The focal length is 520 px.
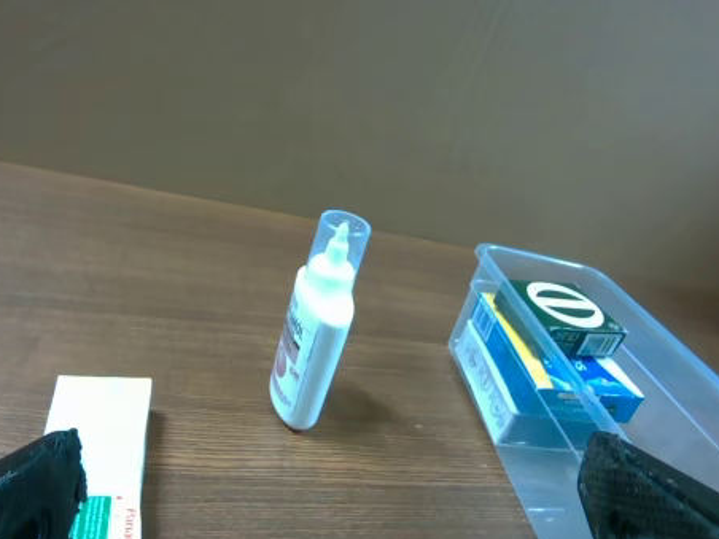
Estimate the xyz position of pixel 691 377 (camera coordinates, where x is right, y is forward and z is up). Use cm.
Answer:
(23.2, 36.9, -7.6)

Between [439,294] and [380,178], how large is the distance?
0.516 ft

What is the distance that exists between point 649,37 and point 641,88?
5.6cm

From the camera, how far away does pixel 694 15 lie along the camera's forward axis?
1.889 ft

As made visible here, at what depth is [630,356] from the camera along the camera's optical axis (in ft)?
1.382

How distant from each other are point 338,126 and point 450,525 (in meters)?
0.415

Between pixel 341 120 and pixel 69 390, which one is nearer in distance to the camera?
pixel 69 390

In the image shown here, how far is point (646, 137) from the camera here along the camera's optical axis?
648mm

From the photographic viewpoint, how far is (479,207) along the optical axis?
0.659m

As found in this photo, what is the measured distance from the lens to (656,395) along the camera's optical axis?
1.285ft

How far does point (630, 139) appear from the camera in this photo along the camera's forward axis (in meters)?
0.645

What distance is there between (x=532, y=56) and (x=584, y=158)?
0.153m

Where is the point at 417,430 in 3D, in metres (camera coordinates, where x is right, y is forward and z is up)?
(0.040, 0.365, -0.113)

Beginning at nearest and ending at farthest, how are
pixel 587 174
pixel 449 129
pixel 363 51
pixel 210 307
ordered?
1. pixel 210 307
2. pixel 363 51
3. pixel 449 129
4. pixel 587 174

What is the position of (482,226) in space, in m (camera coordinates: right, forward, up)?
(0.158, 0.675, 0.055)

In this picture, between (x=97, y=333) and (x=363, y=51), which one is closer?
(x=97, y=333)

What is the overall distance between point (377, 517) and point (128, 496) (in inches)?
5.44

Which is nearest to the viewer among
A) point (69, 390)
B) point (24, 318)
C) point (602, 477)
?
point (602, 477)

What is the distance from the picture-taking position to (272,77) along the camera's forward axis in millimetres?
530

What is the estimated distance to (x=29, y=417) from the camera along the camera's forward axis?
277 millimetres

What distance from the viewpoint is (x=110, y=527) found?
210mm

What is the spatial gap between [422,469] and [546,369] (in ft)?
0.342

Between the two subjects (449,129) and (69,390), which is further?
(449,129)
